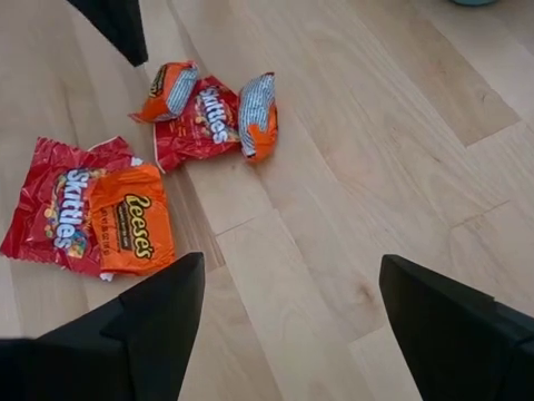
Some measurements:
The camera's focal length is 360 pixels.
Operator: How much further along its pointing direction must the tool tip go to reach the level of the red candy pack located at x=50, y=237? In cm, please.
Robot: ~11.2 cm
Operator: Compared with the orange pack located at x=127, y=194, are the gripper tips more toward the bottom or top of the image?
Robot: bottom
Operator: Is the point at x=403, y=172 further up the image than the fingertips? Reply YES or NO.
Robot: YES
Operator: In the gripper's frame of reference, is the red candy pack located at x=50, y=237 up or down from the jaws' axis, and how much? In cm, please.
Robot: 4.7 cm down
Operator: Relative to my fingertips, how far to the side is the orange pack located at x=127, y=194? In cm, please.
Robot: 9.9 cm to the left
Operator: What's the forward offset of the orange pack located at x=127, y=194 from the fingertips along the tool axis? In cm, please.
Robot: ~12.5 cm
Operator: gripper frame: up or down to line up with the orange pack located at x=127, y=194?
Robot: down
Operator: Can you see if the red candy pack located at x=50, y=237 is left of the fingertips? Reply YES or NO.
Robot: YES
